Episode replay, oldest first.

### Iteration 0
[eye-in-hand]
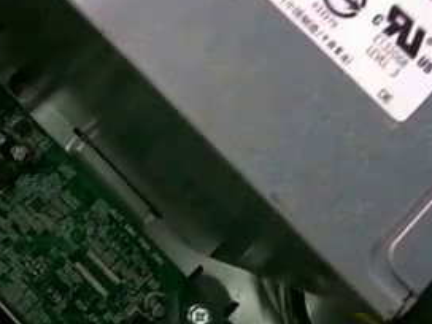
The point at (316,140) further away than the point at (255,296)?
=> No
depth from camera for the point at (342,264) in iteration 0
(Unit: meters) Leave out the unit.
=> 0.083

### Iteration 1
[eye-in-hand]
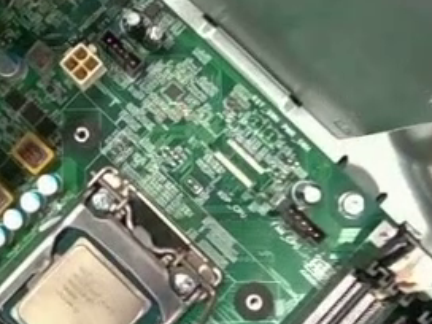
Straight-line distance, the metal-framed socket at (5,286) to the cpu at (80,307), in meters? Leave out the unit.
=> 0.024
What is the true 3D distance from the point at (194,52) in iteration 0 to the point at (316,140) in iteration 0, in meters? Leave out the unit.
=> 0.019

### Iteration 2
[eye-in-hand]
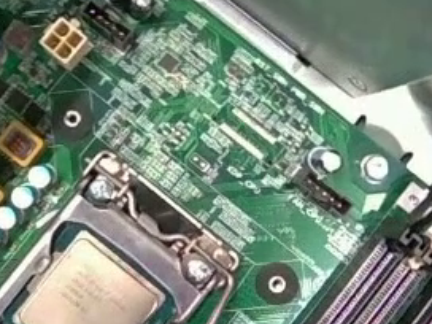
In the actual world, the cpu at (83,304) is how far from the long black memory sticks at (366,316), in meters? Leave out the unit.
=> 0.079
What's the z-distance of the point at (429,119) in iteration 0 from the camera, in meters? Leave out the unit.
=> 0.086
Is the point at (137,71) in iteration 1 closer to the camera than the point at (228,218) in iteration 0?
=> No

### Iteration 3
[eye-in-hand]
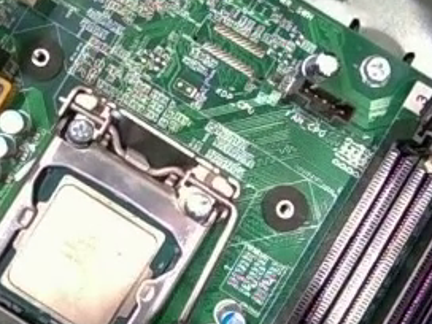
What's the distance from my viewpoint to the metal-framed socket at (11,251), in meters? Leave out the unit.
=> 0.156
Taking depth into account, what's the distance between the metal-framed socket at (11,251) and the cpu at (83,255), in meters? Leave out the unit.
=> 0.018
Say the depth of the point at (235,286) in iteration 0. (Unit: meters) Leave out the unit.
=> 0.233
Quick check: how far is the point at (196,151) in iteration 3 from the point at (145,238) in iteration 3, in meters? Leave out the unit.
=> 0.026
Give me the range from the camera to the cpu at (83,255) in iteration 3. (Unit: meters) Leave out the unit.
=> 0.158
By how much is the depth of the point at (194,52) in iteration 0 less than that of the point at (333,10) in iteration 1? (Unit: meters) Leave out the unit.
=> 0.061
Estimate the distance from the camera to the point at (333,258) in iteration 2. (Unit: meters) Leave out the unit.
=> 0.189
